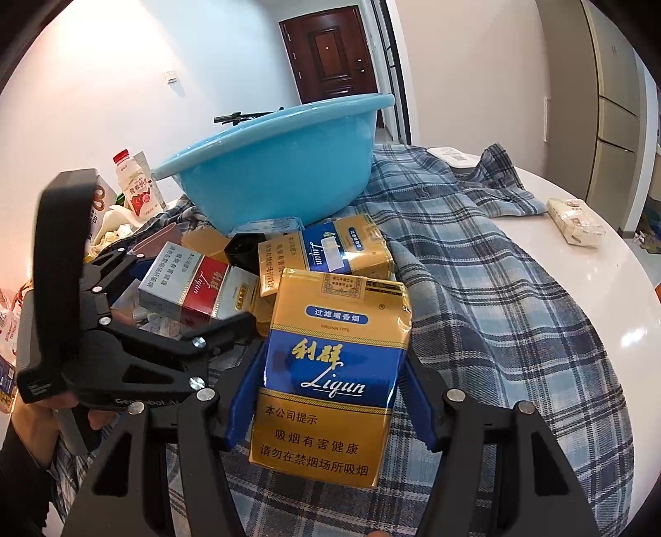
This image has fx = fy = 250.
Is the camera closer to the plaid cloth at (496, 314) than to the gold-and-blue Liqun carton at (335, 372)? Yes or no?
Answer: no
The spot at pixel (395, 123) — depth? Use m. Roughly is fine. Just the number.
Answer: 2.61
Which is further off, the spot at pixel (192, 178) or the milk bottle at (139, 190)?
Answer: milk bottle at (139, 190)
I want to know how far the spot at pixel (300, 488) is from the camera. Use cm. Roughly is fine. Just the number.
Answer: 10
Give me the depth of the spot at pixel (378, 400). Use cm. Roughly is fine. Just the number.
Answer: 9
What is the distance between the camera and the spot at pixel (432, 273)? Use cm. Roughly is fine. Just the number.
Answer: 19
